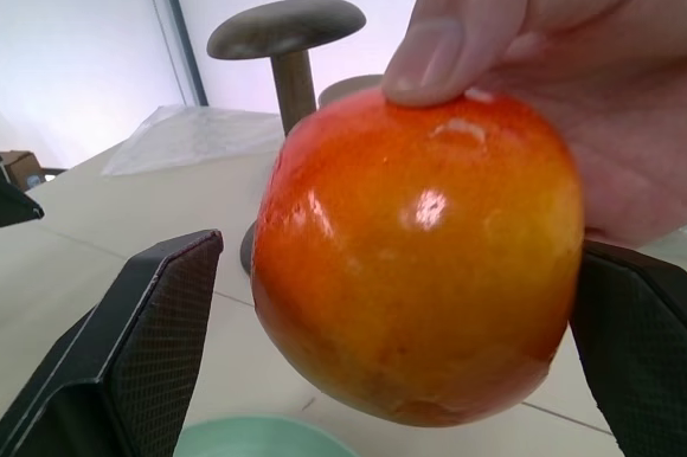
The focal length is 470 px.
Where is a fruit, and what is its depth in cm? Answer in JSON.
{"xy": [416, 258], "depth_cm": 7.5}
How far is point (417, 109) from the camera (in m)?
0.09
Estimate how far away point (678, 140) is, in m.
0.11
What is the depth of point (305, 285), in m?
0.08
